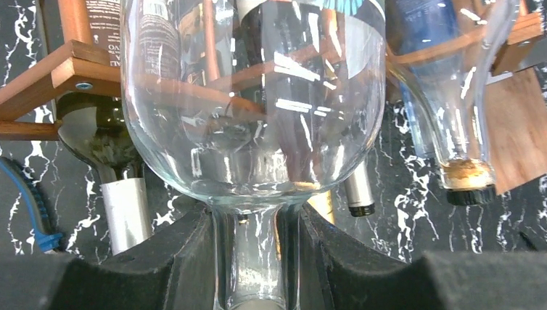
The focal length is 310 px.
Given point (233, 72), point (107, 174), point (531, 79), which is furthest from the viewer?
point (531, 79)

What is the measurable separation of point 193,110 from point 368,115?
5.7 centimetres

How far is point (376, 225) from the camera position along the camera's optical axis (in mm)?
444

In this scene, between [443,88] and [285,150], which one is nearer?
[285,150]

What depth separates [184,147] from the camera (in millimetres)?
90

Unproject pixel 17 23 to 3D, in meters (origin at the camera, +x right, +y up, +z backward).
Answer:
(-0.294, 0.151, -0.348)

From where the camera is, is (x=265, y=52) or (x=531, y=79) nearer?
(x=265, y=52)

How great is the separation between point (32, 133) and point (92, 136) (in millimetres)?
50

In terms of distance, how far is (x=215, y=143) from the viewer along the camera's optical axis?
8.8cm

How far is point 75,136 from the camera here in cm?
19.9

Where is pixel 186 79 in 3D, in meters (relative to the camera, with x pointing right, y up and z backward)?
(-0.024, 0.020, -0.085)

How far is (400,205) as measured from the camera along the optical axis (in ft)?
1.51

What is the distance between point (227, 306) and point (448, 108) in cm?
18.5

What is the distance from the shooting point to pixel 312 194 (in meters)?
0.10

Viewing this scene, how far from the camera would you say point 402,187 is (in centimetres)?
46.5

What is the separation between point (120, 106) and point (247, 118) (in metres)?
0.15

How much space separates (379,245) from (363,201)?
138mm

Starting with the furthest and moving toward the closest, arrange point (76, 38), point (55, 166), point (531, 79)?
point (531, 79), point (55, 166), point (76, 38)

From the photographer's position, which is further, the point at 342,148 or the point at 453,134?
the point at 453,134

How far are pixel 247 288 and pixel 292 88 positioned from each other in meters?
0.07

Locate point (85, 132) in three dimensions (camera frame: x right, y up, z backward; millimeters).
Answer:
(-124, 15, -200)

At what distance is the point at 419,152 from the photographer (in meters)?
0.32

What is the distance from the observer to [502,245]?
0.50 metres
